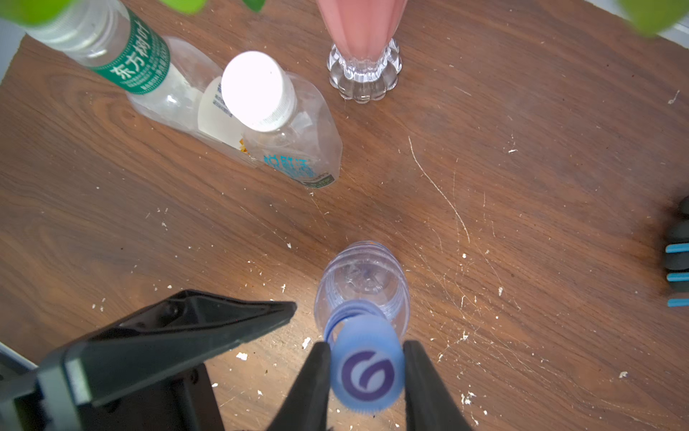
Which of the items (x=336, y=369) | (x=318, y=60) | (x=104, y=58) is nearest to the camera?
(x=336, y=369)

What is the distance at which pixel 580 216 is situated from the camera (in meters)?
0.306

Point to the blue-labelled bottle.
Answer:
(361, 279)

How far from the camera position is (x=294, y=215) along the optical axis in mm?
310

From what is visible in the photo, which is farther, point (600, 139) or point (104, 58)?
point (600, 139)

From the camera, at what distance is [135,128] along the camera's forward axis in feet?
1.042

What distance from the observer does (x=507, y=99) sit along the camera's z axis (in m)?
0.317

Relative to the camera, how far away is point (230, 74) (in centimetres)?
15.1

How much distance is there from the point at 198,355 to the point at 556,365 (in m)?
0.386

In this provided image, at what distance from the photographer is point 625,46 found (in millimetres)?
317

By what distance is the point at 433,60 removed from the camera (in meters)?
0.321

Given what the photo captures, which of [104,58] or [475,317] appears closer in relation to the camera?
[104,58]

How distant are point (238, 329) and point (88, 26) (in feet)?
0.527

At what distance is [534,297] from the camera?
301 millimetres

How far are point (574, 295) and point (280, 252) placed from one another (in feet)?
1.221

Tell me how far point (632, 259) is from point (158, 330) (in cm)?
47.7

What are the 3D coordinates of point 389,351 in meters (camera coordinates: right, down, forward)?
(0.012, 0.044, 0.085)

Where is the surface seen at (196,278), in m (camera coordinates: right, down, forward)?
(-0.204, 0.073, 0.306)

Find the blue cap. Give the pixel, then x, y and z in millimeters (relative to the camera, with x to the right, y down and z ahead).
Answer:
(367, 372), at (4, 50, 83)
